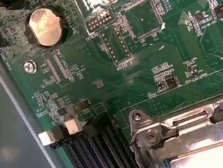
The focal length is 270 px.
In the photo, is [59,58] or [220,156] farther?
[59,58]

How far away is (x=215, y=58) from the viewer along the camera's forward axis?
0.13 m

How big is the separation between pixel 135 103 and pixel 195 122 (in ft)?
0.11

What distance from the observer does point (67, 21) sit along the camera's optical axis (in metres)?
0.15

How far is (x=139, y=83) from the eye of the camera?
0.479 ft

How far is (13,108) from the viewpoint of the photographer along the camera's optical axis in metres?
0.17

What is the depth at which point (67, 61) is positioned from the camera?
156 millimetres

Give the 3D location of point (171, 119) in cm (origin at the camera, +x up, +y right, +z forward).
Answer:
(-1.9, 3.2, 14.1)

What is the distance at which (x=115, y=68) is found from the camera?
14.8 cm

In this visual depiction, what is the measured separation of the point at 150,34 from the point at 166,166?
7.5 cm

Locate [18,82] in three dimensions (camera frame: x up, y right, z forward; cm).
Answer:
(0.0, -5.8, 17.1)

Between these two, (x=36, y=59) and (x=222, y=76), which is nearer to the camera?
(x=222, y=76)

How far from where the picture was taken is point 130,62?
14.4 centimetres

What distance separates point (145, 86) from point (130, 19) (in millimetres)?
36

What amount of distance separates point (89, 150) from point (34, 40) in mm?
72

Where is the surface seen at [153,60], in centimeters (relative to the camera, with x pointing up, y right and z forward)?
(1.2, 2.2, 14.0)

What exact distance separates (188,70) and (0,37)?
111 millimetres

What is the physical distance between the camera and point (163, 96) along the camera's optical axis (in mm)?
144

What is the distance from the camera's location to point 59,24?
14.6cm

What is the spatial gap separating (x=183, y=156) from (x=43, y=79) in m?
0.09
